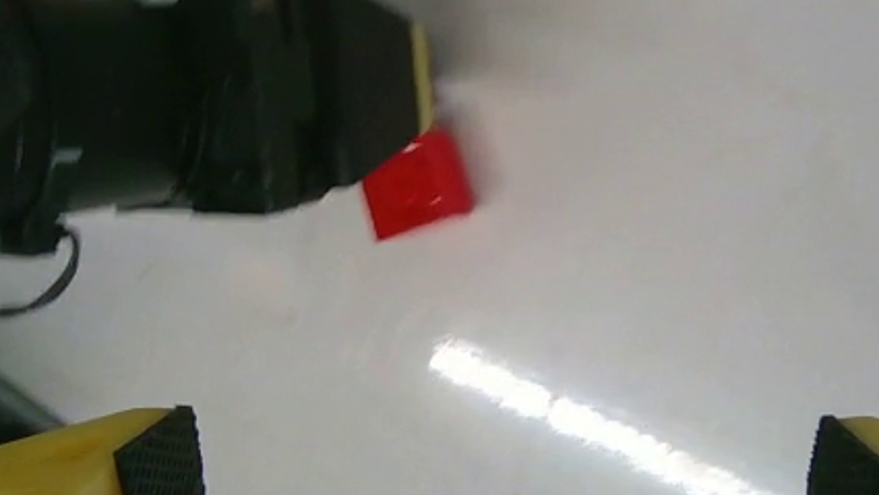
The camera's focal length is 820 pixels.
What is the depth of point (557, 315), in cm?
28.4
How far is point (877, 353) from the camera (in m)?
0.238
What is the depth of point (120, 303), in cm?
38.6
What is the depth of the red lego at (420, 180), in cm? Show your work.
Actual size ≈ 3.8 cm
Edge pixels: (364, 198), (465, 166)
Apparent size = √((465 - 364)² + (198 - 166)²) = 106 px
Depth = focal length · actual size / apparent size = 820 · 3.8 / 106 = 29.4 cm
